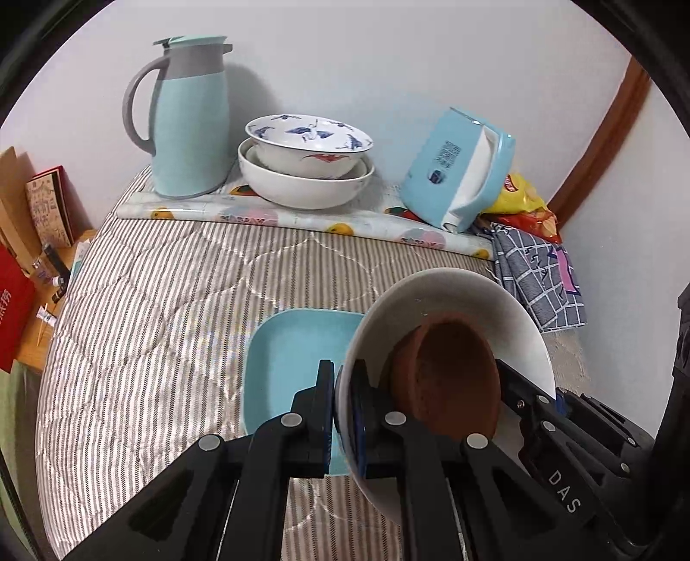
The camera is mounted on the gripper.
Seen from the camera, the fruit-print mat at column 302, row 219 lies at a depth of 330 mm.
Seen from the camera, the light-blue thermos jug at column 189, row 125 lies at a depth of 242 mm.
Seen from the camera, the brown bowl at column 448, row 379 lies at a depth of 131 mm.
Seen from the camera, the square light-blue plate at column 293, row 358 lies at a depth of 234 mm.
Seen from the camera, point column 234, row 340 lies at a depth of 242 mm.
